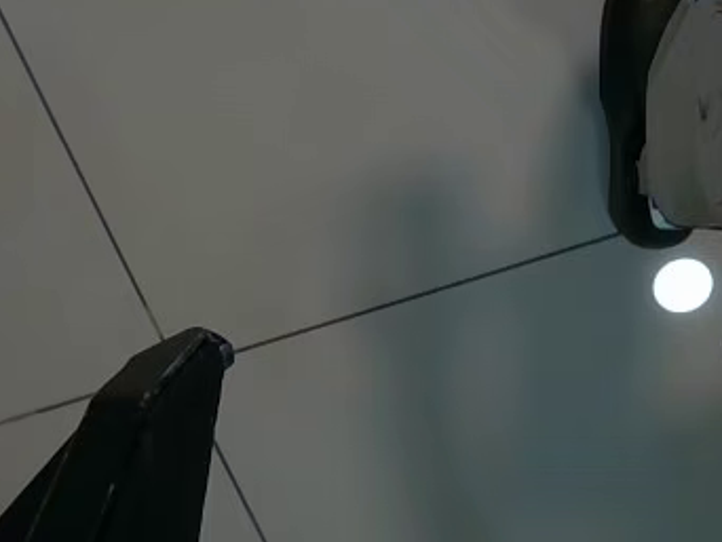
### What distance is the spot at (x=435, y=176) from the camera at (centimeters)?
59.0cm

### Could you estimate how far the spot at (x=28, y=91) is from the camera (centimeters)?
59.6cm

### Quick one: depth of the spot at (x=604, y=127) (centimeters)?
56.7cm

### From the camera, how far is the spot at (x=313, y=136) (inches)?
23.2in

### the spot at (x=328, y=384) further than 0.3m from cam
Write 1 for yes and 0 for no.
1

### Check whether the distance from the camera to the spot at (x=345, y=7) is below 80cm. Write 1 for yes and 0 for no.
1

